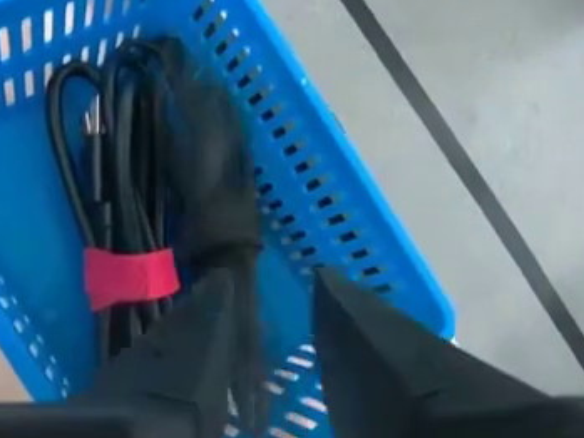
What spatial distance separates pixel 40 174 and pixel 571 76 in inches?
77.62

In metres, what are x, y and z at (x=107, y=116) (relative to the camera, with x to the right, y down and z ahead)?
(-0.056, -0.031, 0.159)

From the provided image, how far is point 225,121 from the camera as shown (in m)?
0.178

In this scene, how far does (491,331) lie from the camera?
1.448m

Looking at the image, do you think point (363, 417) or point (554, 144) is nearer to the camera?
point (363, 417)

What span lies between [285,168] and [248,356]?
0.212 ft

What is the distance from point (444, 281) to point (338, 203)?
4.207 feet

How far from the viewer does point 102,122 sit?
16.1 centimetres

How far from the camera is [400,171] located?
1.410 meters

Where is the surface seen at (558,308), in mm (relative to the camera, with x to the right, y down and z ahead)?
(715, 242, 1583)

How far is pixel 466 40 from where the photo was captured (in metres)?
1.630

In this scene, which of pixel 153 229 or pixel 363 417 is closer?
pixel 363 417

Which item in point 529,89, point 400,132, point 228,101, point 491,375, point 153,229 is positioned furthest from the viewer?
point 529,89

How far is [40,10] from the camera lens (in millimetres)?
140

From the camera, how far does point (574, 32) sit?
1.893 meters

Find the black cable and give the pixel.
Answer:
(119, 144)

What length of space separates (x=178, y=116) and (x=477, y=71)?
1.613 meters

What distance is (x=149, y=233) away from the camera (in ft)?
0.520
